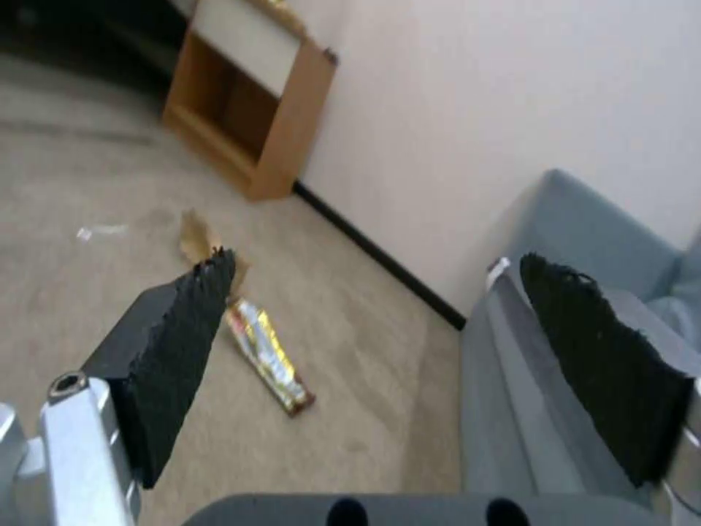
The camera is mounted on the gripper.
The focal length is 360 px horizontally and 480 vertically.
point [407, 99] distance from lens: 140 cm.
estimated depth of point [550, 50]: 124 cm.
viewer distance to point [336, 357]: 81 cm.
